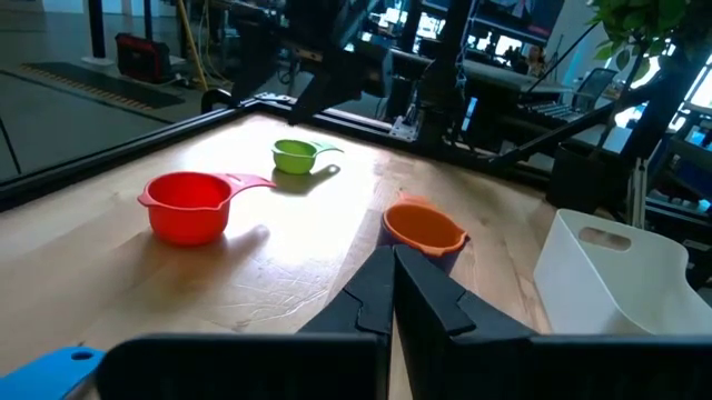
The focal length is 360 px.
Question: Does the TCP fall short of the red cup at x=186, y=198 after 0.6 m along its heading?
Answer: No.

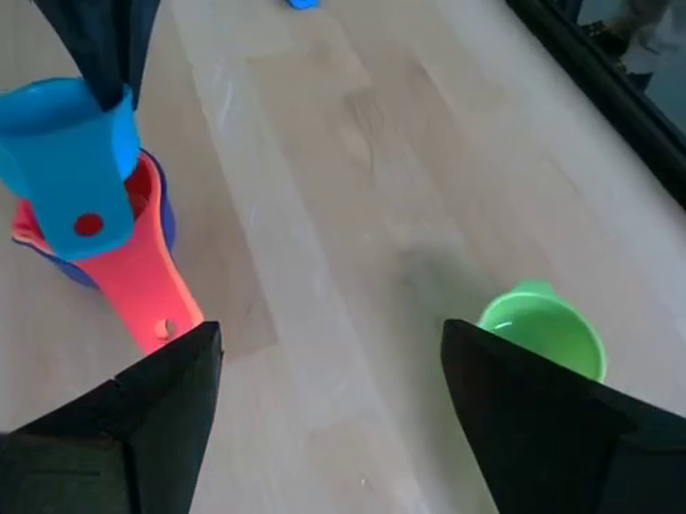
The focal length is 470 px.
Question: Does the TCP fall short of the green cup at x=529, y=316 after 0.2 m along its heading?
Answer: No.

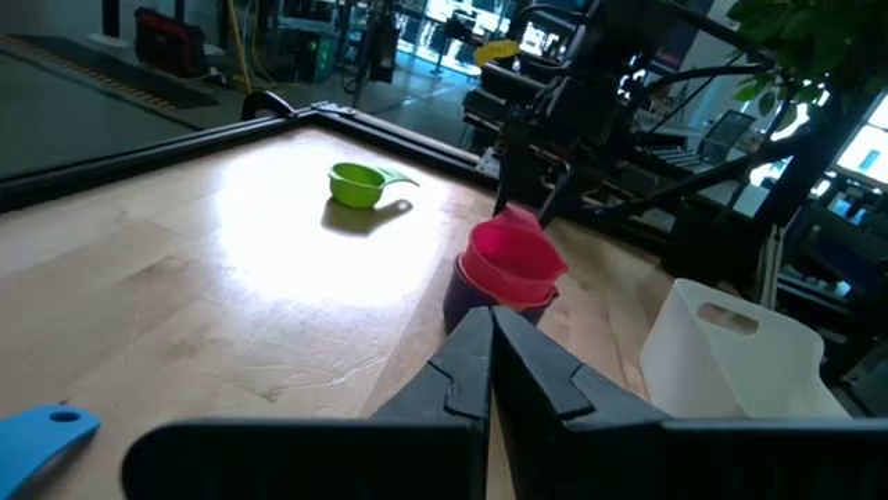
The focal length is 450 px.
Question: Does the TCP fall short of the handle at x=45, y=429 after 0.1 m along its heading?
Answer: No.

